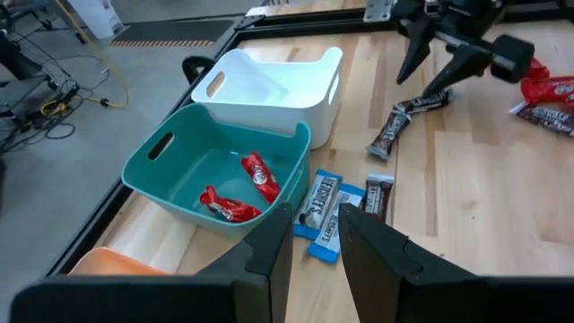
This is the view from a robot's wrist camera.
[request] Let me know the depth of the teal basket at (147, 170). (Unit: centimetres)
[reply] approx. 36.3 cm
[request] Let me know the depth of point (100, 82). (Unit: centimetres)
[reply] approx. 267.4 cm
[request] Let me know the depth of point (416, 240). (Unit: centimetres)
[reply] approx. 29.3 cm
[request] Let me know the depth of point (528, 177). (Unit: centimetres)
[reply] approx. 31.2 cm
